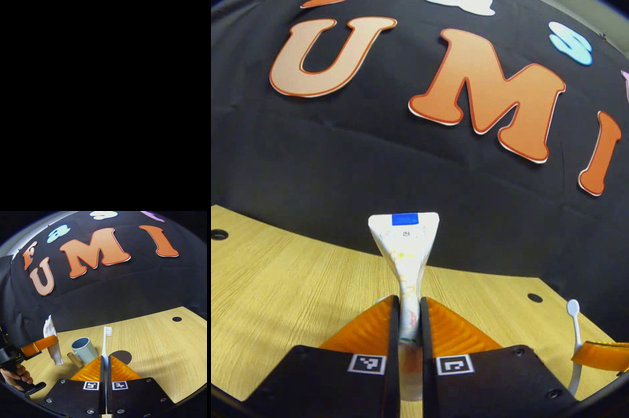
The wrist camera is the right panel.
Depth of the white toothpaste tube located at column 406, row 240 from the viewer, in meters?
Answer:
about 0.143 m
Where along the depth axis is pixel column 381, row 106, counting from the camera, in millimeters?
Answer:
about 411 mm
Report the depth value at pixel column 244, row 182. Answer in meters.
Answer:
about 0.446 m
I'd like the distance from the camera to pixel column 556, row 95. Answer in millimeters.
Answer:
about 410 mm
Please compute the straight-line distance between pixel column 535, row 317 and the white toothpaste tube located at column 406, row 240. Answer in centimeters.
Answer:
about 49.7 cm
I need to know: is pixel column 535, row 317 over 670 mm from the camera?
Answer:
nope
